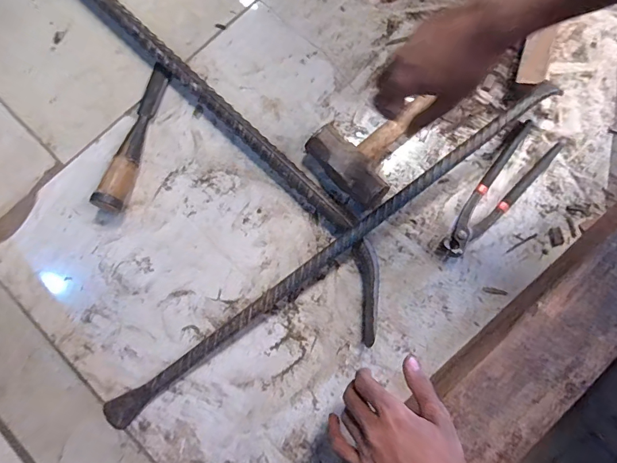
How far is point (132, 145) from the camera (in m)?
0.523
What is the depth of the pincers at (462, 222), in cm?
52.4
